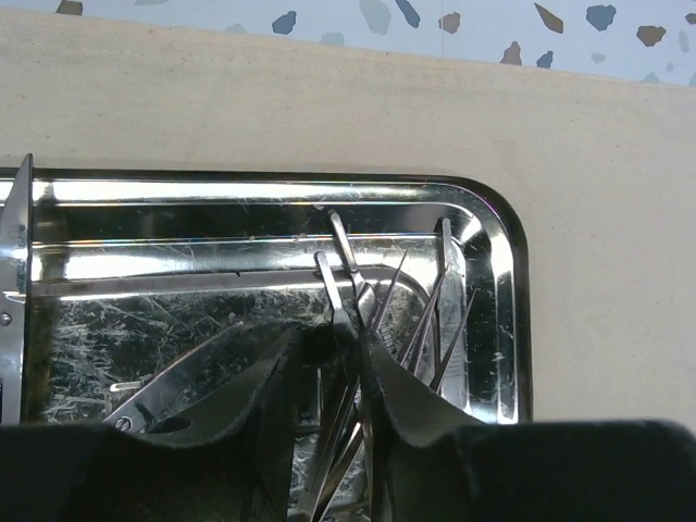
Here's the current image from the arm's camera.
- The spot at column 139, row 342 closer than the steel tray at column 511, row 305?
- Yes.
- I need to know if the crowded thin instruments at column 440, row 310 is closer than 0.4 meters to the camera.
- Yes.
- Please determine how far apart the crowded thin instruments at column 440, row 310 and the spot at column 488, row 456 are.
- 0.141 meters.
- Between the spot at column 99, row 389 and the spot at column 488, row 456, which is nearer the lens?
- The spot at column 488, row 456.
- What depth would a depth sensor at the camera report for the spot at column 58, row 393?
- 0.133 meters.
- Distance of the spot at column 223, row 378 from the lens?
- 0.147 meters.
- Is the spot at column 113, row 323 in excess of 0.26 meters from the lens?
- No.
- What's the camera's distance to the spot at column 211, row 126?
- 0.148 meters.
